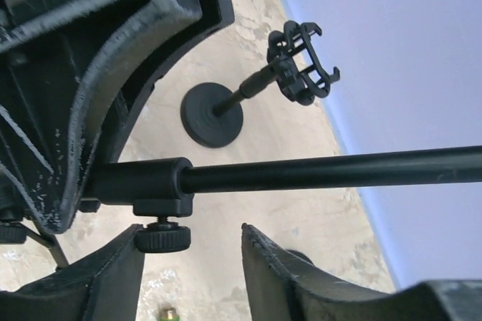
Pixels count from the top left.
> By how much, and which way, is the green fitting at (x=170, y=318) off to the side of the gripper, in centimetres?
3.5 cm to the left.
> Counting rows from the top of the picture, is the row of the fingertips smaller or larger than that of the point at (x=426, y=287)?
The row number is smaller for the fingertips.
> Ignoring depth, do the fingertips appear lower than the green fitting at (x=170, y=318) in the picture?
No.
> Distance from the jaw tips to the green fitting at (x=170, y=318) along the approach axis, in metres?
0.066 m or so.
